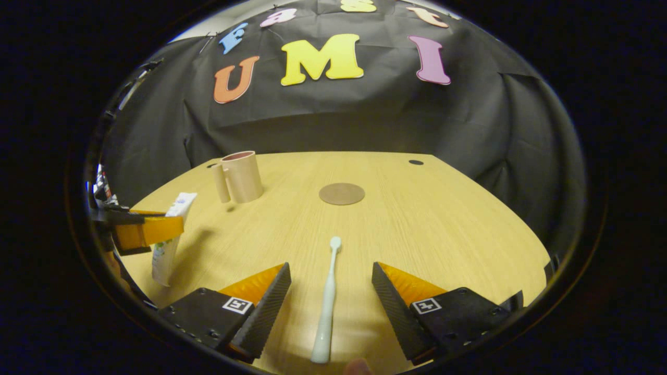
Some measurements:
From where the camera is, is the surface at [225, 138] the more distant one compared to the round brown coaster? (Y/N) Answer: Y
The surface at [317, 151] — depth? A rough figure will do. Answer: ~69 cm
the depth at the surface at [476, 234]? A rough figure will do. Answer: ~19 cm
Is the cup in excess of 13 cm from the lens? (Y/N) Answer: Y
